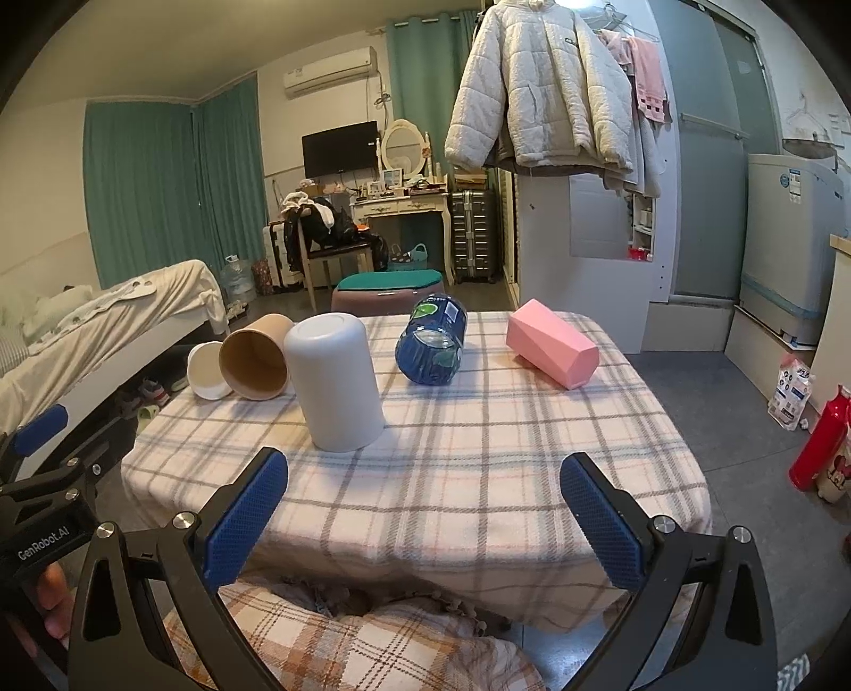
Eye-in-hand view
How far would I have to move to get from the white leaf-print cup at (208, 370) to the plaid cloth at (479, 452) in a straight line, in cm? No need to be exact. 32 centimeters
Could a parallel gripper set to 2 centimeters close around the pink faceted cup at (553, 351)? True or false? false
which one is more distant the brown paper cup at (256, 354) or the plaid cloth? the brown paper cup
